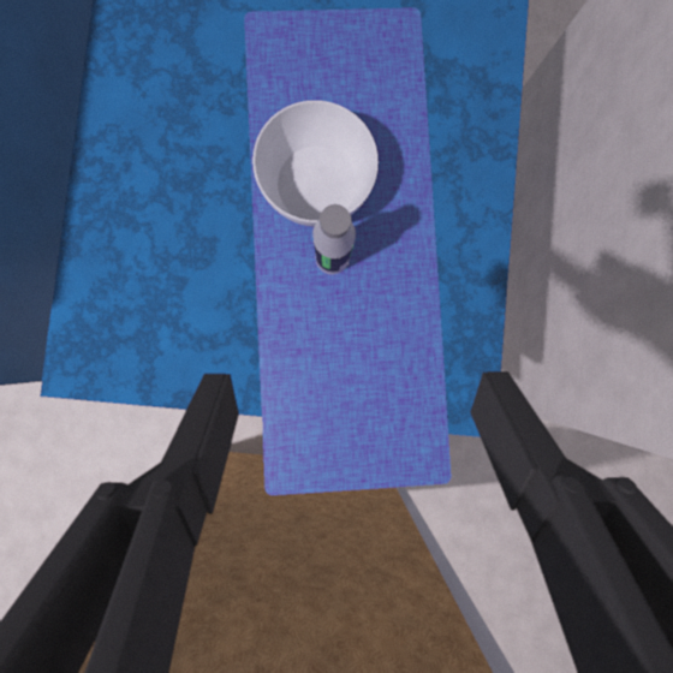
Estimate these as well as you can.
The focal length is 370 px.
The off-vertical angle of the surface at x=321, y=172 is 90°.
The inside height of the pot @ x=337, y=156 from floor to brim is 6.0 cm.
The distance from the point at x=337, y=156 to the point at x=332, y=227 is 20.3 cm.
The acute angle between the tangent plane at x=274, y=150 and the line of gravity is 22°.
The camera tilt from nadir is 3°.
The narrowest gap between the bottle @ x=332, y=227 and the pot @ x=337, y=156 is 0.5 cm.
